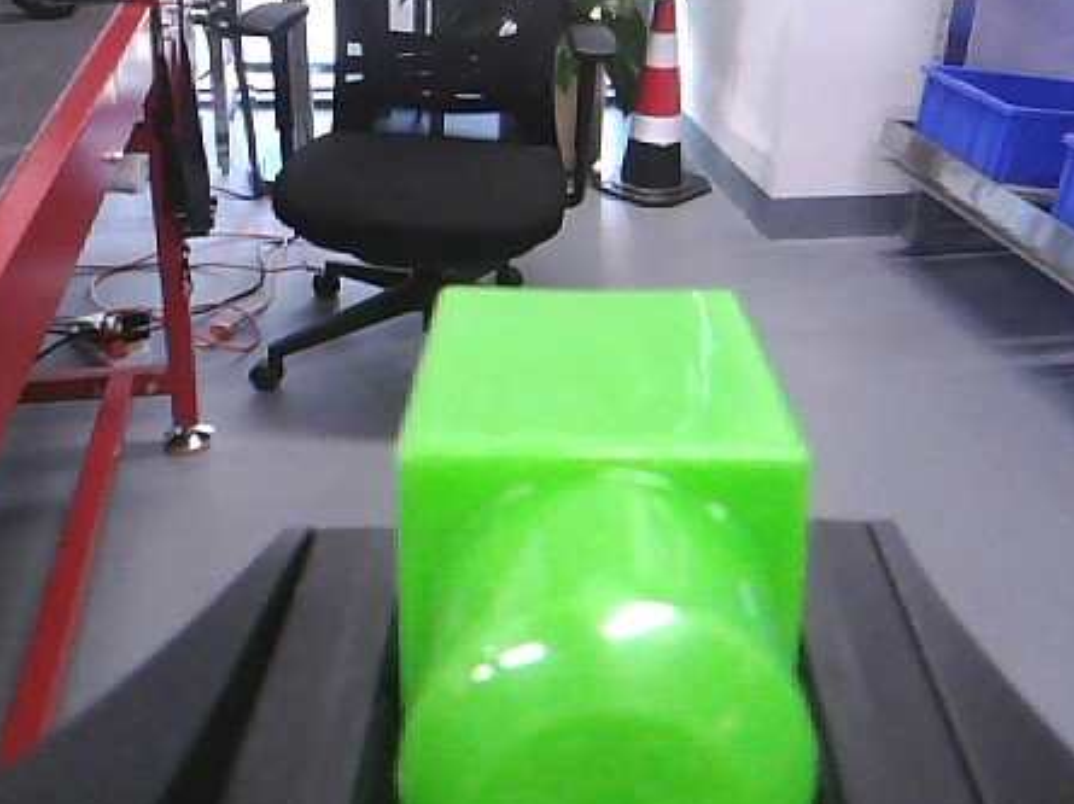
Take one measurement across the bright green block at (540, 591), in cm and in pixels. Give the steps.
True span ~ 3.1 cm
Endpoints: (399, 591), (804, 591)
Span in the image = 804 - 399 = 405 px
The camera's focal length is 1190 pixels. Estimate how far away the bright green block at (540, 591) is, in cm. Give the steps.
Distance from the camera = focal length * true span / span in the image = 1190 * 3.1 / 405 = 9.1 cm
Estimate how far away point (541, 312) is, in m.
0.115
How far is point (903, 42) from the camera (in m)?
2.690
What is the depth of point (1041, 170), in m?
2.360
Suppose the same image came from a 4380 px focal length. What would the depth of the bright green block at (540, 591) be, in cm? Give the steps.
Distance from the camera = focal length * true span / span in the image = 4380 * 3.1 / 405 = 33.5 cm
